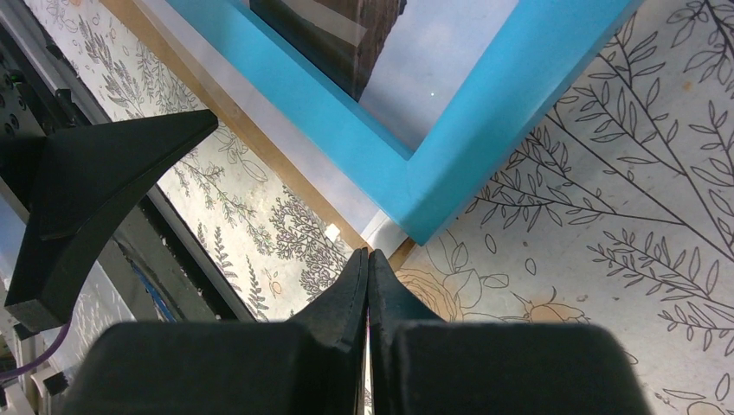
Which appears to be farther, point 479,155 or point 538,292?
point 538,292

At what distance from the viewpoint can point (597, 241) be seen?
0.383 ft

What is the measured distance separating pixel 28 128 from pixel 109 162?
0.124ft

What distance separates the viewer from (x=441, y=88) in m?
0.128

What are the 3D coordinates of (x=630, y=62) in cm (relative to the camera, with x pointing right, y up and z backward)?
(7.1, 4.1, -10.1)

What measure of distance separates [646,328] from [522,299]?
0.122ft

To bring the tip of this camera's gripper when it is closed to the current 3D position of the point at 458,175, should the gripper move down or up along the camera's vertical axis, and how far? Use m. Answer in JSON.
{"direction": "up", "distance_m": 0.029}

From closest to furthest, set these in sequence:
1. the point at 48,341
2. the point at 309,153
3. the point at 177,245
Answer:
1. the point at 309,153
2. the point at 177,245
3. the point at 48,341

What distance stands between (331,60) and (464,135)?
7.3 cm

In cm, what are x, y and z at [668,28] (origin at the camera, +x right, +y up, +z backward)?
(7.6, 4.7, -9.5)

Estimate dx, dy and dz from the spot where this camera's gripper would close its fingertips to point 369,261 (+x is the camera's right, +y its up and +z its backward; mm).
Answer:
(0, 1, 22)

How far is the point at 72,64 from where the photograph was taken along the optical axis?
0.290 m

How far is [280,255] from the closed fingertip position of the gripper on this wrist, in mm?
76

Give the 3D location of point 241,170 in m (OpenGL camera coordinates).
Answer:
(-0.072, 0.023, -0.207)

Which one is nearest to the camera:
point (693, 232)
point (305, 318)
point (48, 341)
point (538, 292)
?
point (305, 318)

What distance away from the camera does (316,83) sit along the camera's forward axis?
13.0 cm

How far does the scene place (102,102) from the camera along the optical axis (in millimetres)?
279

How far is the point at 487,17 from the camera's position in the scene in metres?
0.115

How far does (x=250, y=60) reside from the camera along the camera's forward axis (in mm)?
144

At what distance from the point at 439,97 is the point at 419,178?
3.4 centimetres

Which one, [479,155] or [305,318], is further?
[479,155]

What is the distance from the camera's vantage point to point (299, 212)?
0.621 feet

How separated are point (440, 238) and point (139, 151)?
0.144 m

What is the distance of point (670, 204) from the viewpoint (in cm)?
10.4

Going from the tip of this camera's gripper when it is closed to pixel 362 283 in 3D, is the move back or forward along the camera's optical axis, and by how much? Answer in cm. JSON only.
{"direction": "back", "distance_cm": 4.4}

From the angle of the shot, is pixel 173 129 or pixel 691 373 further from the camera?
pixel 173 129

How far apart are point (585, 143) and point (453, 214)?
0.146 ft
